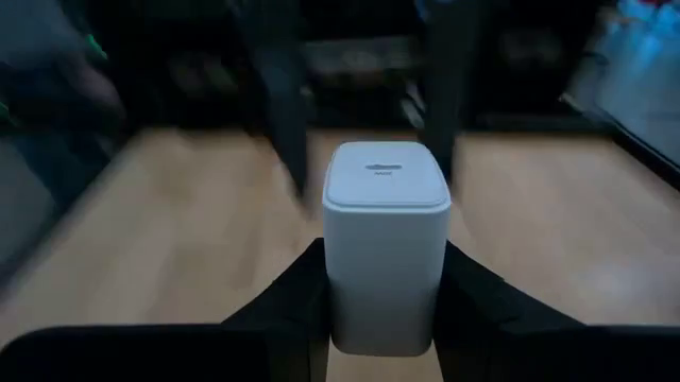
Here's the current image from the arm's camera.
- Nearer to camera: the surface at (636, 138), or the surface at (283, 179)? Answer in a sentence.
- In the comparison between the surface at (636, 138) and the surface at (283, 179), the closer to the camera is the surface at (283, 179).
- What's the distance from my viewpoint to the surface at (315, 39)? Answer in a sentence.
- The estimated depth of the surface at (315, 39) from the camera is 14.5 cm.
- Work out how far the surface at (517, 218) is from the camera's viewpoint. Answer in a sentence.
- Along the camera's viewing axis, the surface at (517, 218) is 38.2 cm out.
